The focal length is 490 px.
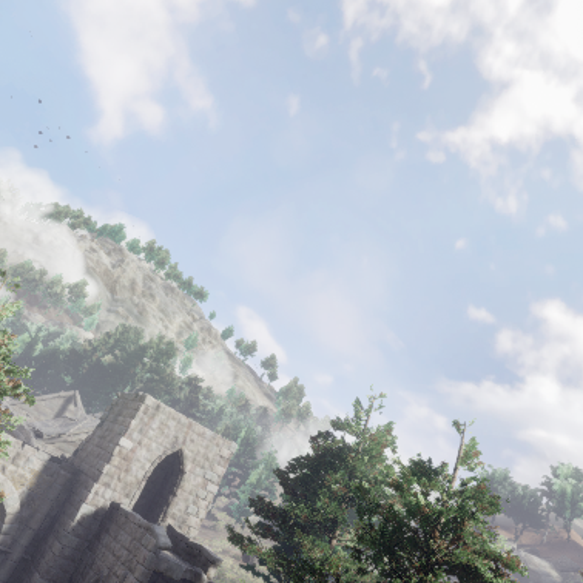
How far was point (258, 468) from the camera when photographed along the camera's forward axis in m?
64.7

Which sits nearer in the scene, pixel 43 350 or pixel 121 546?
pixel 121 546

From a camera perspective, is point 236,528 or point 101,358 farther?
point 236,528

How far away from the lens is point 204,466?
91.4 feet

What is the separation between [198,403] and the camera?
7973 cm

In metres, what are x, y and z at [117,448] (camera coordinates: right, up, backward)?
(-8.07, -7.05, -25.38)

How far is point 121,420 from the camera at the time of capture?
1064 inches

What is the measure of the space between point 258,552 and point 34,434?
2296cm

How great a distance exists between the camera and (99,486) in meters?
24.9

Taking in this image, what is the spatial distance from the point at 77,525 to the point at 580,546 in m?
88.6

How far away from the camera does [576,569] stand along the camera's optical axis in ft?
246

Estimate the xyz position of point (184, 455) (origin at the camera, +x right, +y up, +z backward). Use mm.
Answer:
(-5325, -7997, -27222)

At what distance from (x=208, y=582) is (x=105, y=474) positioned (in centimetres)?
672

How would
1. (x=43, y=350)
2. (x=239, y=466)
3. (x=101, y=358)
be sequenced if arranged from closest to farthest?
(x=101, y=358) → (x=43, y=350) → (x=239, y=466)

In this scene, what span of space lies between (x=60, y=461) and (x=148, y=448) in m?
5.70

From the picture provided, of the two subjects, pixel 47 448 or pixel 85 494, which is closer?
pixel 85 494

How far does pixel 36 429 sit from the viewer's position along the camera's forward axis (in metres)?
35.4

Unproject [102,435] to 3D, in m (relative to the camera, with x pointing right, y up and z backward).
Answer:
(-9.63, -7.08, -27.72)

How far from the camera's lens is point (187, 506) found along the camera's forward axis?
2719 cm

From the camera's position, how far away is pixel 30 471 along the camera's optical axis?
83.9 feet

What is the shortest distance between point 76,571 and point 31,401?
13.6m

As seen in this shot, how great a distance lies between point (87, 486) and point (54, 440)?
1037 centimetres

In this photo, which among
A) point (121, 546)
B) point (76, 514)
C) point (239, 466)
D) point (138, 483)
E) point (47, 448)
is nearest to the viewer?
point (121, 546)
